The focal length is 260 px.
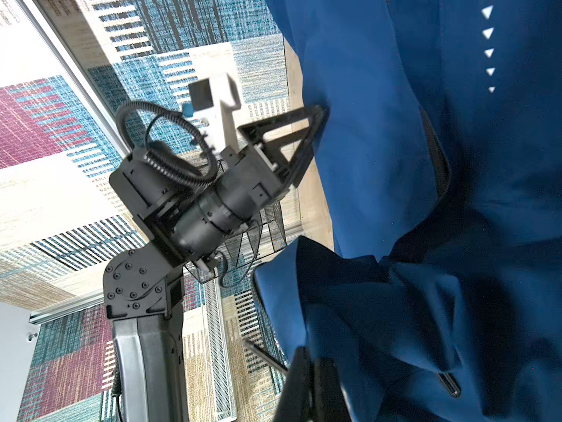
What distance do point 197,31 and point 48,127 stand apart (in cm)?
34.6

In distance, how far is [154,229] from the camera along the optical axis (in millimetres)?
290

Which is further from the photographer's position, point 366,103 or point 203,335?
point 203,335

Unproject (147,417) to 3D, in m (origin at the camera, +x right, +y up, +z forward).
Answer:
(-0.125, -0.184, 0.263)

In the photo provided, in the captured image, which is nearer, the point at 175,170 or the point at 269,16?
the point at 175,170

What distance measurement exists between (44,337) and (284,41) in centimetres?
112.2

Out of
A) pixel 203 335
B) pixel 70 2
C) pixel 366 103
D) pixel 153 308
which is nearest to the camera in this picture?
pixel 366 103

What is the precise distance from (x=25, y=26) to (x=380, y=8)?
1.922 ft

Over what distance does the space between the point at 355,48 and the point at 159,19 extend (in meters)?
0.473

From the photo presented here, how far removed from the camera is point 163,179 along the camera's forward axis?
0.943 ft

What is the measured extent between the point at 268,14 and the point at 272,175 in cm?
45.5

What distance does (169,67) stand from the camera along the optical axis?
57.0 cm

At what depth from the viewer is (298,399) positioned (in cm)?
6.7

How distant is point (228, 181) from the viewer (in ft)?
0.868

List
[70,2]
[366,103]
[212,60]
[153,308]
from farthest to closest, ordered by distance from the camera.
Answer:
1. [212,60]
2. [70,2]
3. [153,308]
4. [366,103]

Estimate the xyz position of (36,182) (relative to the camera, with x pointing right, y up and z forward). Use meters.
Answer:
(-0.533, 0.057, 0.649)

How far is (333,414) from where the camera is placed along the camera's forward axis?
0.211 ft

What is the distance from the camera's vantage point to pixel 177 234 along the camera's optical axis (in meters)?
0.285

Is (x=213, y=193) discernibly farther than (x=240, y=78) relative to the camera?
No

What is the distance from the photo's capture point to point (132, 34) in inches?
20.43

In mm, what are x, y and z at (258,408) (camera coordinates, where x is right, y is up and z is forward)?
(-5, -47, 67)

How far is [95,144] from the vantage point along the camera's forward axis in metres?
0.631

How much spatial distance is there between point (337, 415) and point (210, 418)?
0.855m
